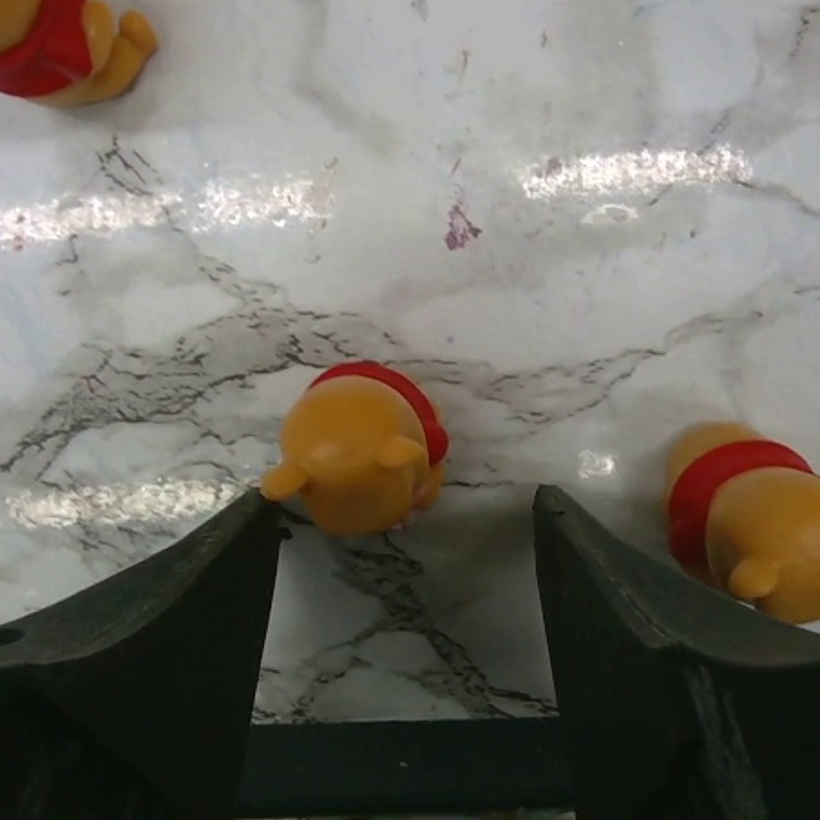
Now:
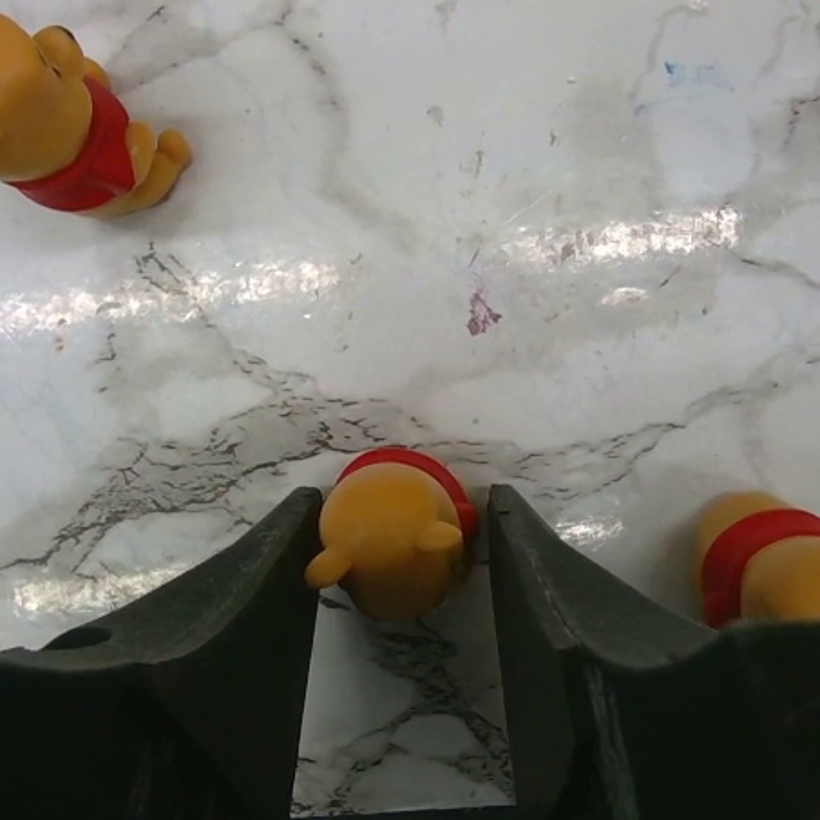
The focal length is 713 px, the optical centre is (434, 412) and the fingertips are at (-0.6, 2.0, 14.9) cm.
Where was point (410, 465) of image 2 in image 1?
[378, 380]
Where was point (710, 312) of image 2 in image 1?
[698, 235]
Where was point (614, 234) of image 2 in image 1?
[603, 147]
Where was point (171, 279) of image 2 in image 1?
[135, 178]
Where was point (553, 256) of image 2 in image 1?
[538, 168]
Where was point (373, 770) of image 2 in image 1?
[337, 682]
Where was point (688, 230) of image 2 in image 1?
[682, 147]
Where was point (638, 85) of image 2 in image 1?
out of view
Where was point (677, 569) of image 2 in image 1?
[646, 498]
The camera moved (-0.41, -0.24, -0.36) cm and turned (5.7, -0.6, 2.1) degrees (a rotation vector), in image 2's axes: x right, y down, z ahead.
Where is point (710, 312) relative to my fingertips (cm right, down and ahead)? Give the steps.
Same point in image 1: (698, 235)
Lens distortion: small
Corrected for the turn = (698, 235) rotated by (-5.7, 0.6, -2.1) degrees = (696, 299)
Shift in x = 696 - 710 = -14 px
Pixels from centre = 696 - 434 = 262 px
Depth = (focal length · move right - pixels from centre · move ahead) / shift = (713 · (-0.41) - 262 · (-0.36)) / (-14) = (-292.33 - (-94.32)) / (-14) = -198.01 / (-14) = 14.1 cm
Right of the camera = (x - centre x) · depth / focal length = (710 - 434) · 14.1 / 713 = 5.5 cm
Down from the camera = (y - centre y) · depth / focal length = (312 - 412) · 14.1 / 713 = -2.0 cm
From the fingertips = (right, down, depth) - fingertips = (5.5, -2.0, 14.1) - (-0.6, 2.0, 14.9) = (6.1, -4.0, -0.8) cm
Between the fingers? no
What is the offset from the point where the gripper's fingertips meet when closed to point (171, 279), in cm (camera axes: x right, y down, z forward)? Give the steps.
Same point in image 1: (135, 178)
Lens distortion: small
Corrected for the turn = (135, 178) rotated by (-5.7, 0.6, -2.1) degrees = (145, 266)
Shift in x = 145 - 171 = -26 px
Pixels from centre = 145 - 434 = -289 px
Depth = (focal length · move right - pixels from centre · move ahead) / shift = (713 · (-0.41) - (-289) · (-0.36)) / (-26) = (-292.33 - 104.04) / (-26) = -396.37 / (-26) = 15.2 cm
Right of the camera = (x - centre x) · depth / focal length = (171 - 434) · 15.2 / 713 = -5.6 cm
Down from the camera = (y - centre y) · depth / focal length = (279 - 412) · 15.2 / 713 = -2.8 cm
From the fingertips = (right, down, depth) - fingertips = (-5.6, -2.8, 15.2) - (-0.6, 2.0, 14.9) = (-5.0, -4.8, 0.3) cm
Between the fingers? no
